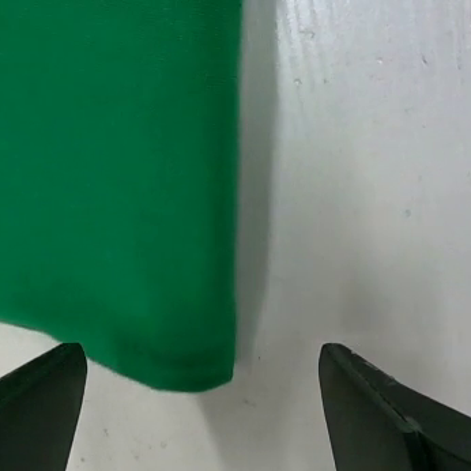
(1) Relative to the TCP, is the green shirt at (36, 142) off to the right? Reply YES or NO.
Solution: NO
(2) In gripper-forward terms, how far away is the green shirt at (36, 142) from the tips?
Solution: Depth-wise, along the approach, the green shirt at (36, 142) lies in front of the fingers by 57mm.
